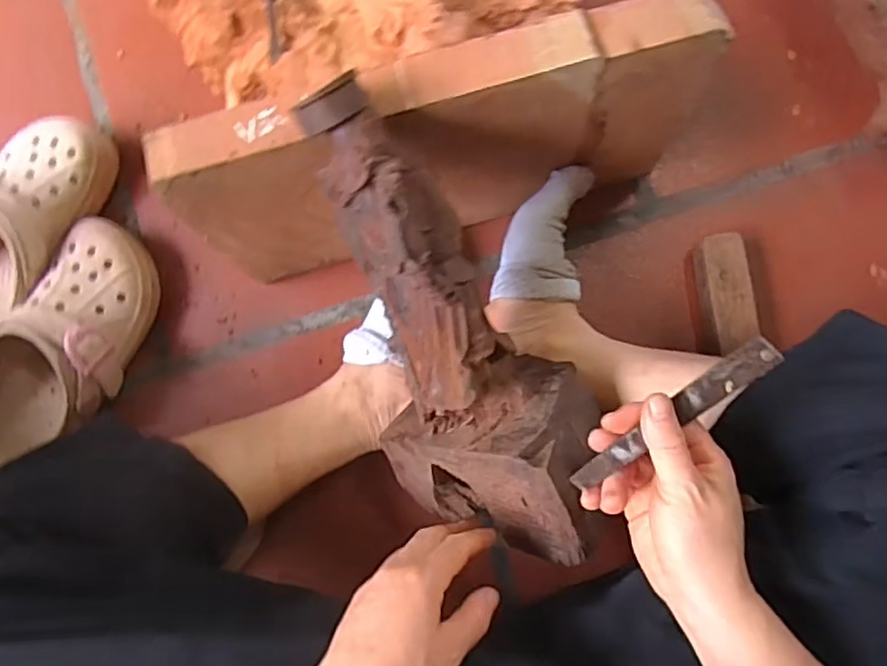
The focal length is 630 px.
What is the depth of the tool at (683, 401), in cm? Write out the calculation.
Edge pixels: (570, 482), (774, 346)
Real span parallel to the image plane: about 14.9 cm
Span in pixels = sqrt((774 - 570)^2 + (482 - 346)^2) = 245 px
Depth = focal length * real span / span in pixels = 630 * 14.9 / 245 = 38.3 cm
